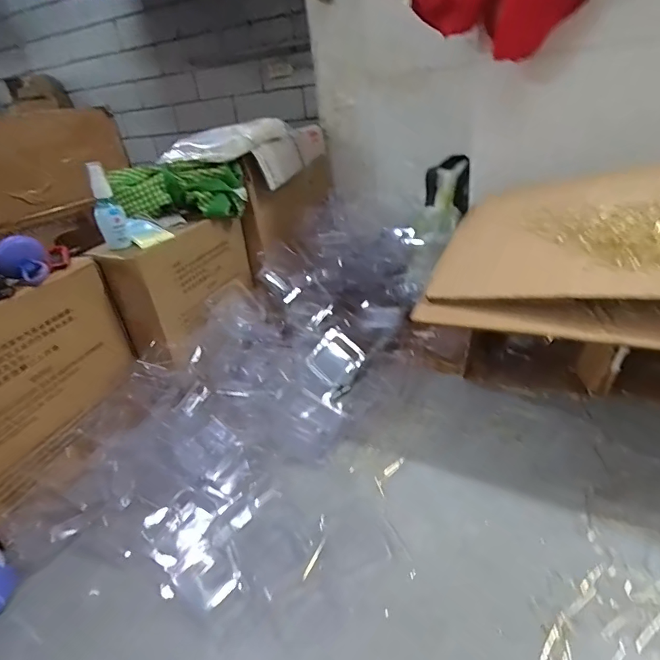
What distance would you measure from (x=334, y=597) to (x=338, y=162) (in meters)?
0.963

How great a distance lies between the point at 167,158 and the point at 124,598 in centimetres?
66.9

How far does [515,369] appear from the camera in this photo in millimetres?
718

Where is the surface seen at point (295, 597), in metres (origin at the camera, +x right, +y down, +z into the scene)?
(-0.035, 0.273, 0.440)

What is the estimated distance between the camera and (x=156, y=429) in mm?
625

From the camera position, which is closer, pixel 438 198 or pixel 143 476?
pixel 143 476

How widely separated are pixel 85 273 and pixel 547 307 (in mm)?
621

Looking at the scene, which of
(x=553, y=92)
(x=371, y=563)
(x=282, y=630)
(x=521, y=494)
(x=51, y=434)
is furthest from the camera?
(x=553, y=92)

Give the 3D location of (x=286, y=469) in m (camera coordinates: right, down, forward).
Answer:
(-0.058, 0.187, 0.580)

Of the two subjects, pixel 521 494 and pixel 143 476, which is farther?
pixel 143 476

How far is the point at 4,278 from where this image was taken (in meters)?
0.546

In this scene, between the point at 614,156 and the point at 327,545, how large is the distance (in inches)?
31.21

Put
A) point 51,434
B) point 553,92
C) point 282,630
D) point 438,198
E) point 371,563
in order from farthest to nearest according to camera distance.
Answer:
point 438,198 → point 553,92 → point 51,434 → point 371,563 → point 282,630

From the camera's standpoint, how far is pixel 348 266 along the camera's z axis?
2.903 feet

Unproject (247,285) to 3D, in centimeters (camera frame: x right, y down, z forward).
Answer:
(-16.7, -9.0, 87.3)

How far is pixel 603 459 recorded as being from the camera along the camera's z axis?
0.545 m

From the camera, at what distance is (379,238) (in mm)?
952

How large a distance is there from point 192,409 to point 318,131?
70.6 cm

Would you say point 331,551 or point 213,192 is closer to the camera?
point 331,551

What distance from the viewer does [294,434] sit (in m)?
0.626

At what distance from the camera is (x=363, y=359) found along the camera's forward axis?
0.761m

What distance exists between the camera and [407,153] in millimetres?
1071

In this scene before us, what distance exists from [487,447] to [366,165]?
2.570ft
